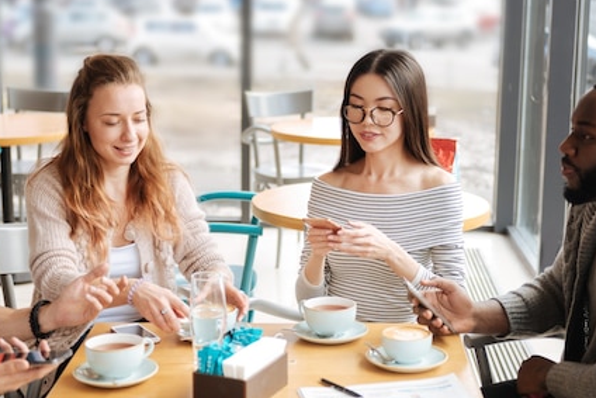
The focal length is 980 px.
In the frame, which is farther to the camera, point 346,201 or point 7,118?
point 7,118

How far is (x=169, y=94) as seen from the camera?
6.68 meters

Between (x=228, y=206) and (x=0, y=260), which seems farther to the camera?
(x=228, y=206)

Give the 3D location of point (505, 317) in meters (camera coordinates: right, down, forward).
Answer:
(0.47, 0.27, 2.25)

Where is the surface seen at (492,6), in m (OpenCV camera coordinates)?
(1.24, -1.23, 6.26)

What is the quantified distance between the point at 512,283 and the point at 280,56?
2.28m

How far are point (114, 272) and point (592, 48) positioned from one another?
2.78 m

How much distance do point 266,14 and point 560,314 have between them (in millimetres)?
4466

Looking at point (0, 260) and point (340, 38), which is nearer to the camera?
point (0, 260)

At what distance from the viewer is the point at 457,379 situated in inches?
72.5

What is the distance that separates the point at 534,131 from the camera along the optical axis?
572 cm

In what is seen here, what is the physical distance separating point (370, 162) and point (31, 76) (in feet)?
15.1

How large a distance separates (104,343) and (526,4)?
15.5 ft

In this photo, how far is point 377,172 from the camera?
2.70 meters

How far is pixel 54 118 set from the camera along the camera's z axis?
550cm

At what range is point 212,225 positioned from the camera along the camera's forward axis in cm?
312

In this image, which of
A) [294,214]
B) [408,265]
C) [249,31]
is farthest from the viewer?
[249,31]

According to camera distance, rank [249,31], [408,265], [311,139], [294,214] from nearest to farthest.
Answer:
[408,265] < [294,214] < [311,139] < [249,31]

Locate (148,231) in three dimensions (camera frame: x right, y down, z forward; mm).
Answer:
(-389, 84, 2537)

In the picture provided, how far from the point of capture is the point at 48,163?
2.54 metres

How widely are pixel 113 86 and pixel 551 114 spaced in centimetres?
288

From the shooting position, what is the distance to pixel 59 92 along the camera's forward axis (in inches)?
230

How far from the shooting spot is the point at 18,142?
478 centimetres
